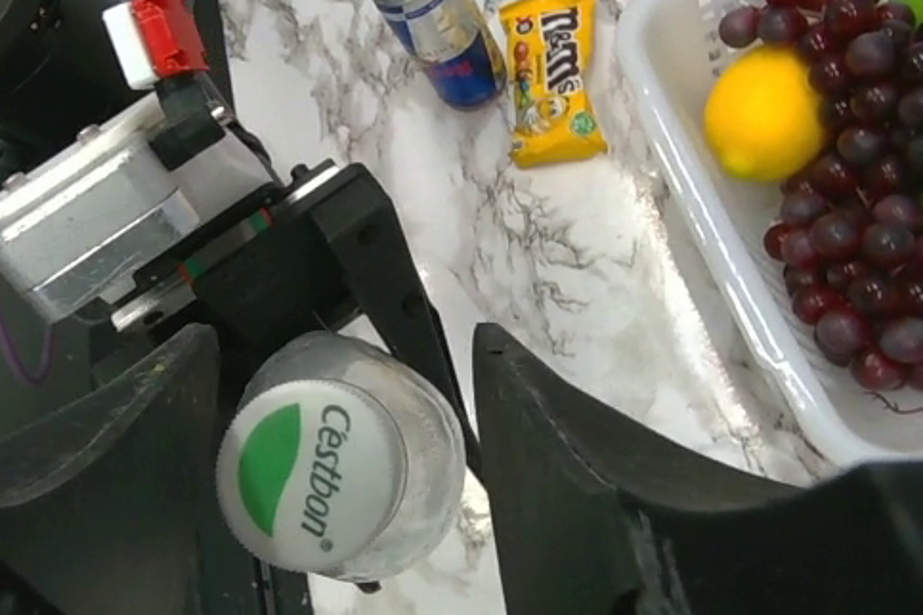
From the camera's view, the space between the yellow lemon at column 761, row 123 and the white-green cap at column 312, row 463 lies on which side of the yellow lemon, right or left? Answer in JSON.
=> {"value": "left"}
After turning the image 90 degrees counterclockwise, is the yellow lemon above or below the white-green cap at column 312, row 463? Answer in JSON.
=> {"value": "above"}
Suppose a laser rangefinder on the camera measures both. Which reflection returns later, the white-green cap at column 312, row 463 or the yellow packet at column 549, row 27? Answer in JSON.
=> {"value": "the yellow packet"}
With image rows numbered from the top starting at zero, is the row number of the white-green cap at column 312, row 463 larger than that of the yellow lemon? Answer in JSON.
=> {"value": "yes"}
